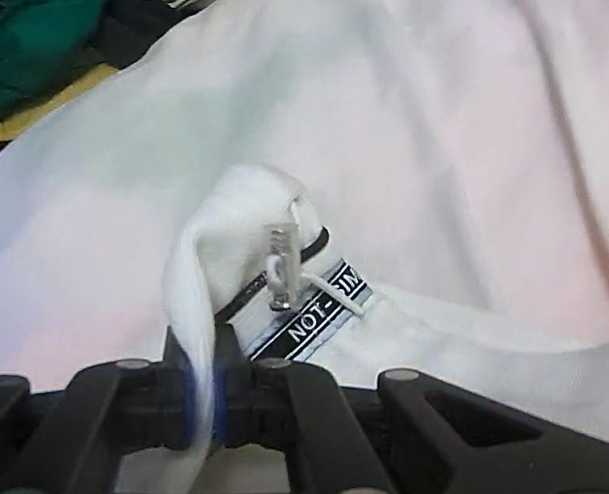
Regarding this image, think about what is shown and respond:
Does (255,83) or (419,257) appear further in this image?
(255,83)

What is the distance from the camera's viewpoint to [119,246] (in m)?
0.200

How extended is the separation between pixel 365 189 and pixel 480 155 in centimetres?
4.7

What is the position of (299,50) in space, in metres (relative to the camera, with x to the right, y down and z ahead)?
(0.000, -0.093, 0.268)

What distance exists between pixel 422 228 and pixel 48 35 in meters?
0.673

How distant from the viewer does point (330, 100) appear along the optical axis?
0.241 meters

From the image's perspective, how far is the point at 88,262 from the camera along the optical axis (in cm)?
19.6

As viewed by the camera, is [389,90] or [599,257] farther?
[389,90]

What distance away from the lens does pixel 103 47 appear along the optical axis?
0.728 m

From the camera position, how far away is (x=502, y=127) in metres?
0.219

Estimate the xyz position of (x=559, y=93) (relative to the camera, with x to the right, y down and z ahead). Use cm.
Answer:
(11.0, -6.2, 22.6)

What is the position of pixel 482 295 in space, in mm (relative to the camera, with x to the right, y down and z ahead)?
(54, 15, 172)

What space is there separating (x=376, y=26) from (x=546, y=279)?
0.162 m

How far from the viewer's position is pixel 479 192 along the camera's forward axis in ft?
0.652

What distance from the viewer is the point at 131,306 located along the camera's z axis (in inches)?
7.14

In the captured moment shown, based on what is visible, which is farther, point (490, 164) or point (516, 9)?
point (516, 9)

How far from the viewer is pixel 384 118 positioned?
229 millimetres

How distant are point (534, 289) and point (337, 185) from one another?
0.261 feet

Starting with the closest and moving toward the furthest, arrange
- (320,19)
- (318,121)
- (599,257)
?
(599,257) < (318,121) < (320,19)

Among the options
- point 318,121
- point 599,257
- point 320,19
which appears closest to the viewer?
point 599,257

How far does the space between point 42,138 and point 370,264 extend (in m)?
0.177

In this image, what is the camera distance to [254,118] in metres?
0.240

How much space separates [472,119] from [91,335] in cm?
16.3
